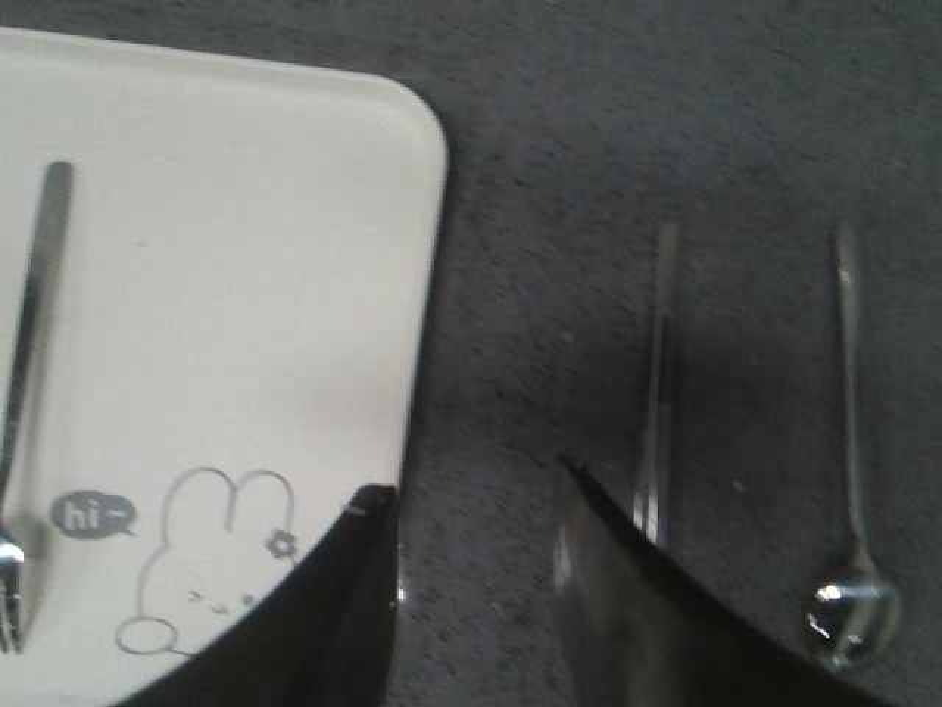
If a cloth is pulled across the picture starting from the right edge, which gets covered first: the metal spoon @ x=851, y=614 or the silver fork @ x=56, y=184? the metal spoon
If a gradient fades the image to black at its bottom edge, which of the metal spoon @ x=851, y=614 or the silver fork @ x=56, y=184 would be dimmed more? the metal spoon
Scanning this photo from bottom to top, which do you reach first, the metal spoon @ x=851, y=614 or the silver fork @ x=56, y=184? the metal spoon
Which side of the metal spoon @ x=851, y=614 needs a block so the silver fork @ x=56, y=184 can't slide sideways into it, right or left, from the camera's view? left
